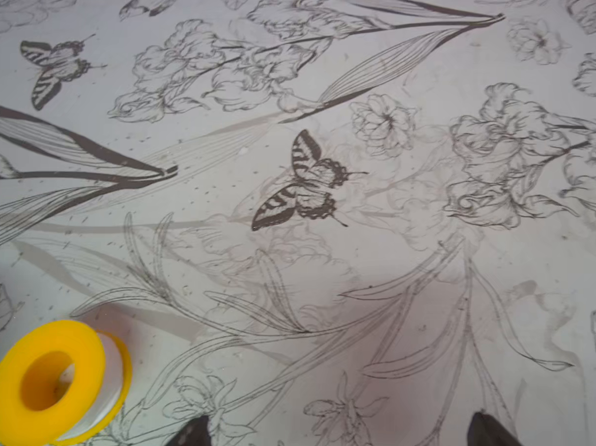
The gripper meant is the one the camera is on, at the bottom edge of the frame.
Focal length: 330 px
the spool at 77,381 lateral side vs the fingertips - left
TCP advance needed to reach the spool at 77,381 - 0.058 m
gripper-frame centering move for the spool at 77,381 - left by 0.133 m, down by 0.043 m
